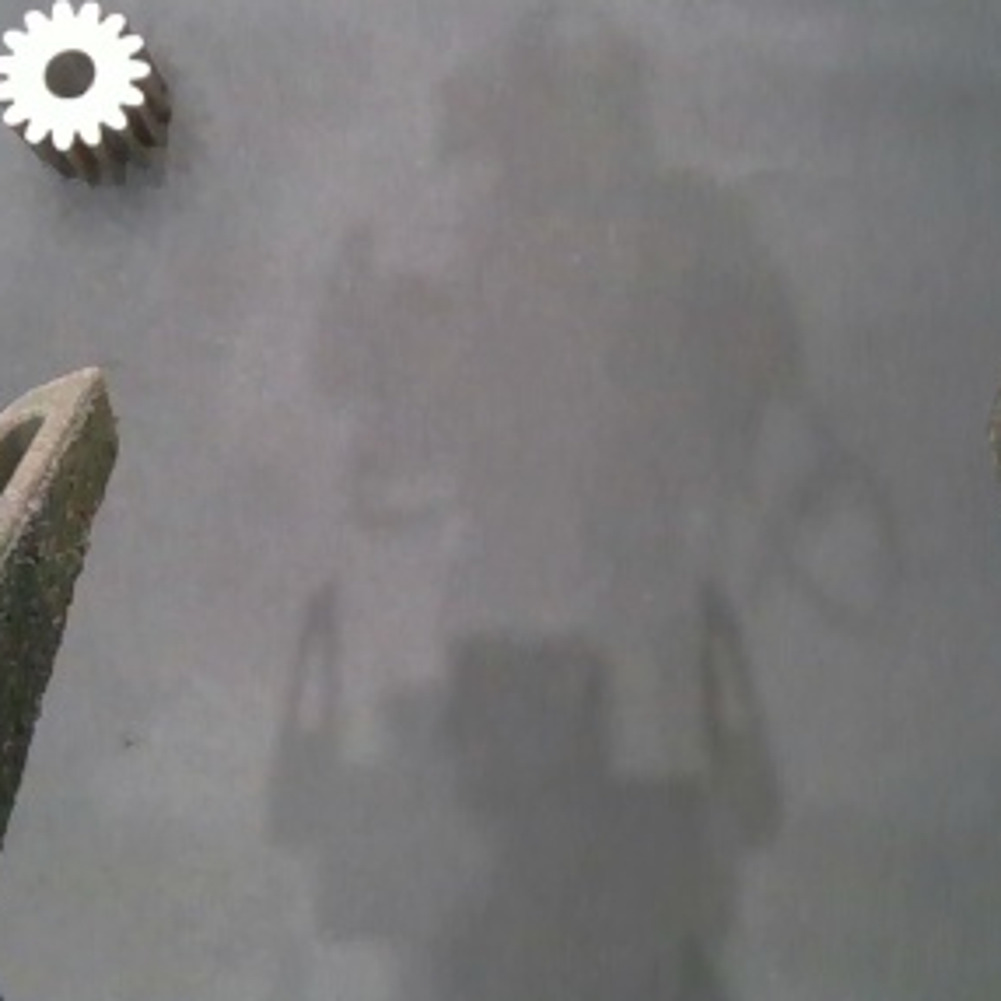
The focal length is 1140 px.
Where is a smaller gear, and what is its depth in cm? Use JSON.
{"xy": [75, 75], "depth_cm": 31.0}
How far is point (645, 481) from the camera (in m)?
0.311
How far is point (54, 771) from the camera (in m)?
0.302
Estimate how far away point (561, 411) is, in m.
0.314
